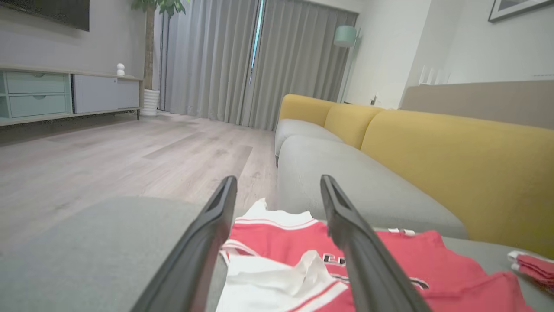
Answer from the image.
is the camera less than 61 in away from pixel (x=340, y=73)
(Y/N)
N
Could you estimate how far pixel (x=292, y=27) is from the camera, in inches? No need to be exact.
Around 129 in.
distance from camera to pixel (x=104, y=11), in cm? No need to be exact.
Around 213 cm.
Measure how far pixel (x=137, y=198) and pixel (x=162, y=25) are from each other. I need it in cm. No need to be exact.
Just about 388 cm.
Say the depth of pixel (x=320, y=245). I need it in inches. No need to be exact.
It's about 13 in away.
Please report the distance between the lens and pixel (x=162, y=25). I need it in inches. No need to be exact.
127 in, roughly.
